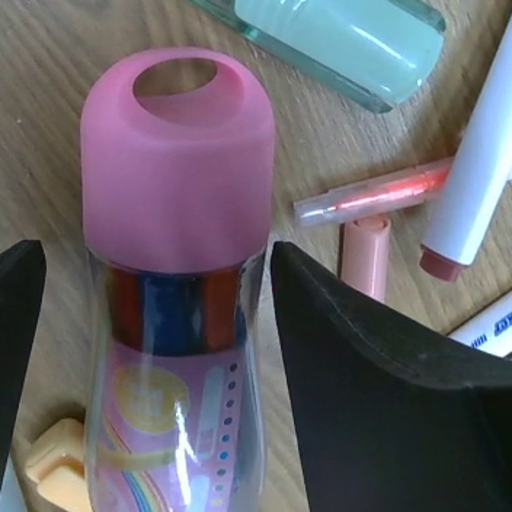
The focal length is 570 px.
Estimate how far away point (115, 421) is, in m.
0.136
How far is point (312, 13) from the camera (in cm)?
12.4
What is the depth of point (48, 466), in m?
0.171
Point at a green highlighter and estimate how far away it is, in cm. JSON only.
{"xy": [313, 8], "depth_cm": 12.4}
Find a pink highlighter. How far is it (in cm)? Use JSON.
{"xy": [178, 166], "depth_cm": 10.8}
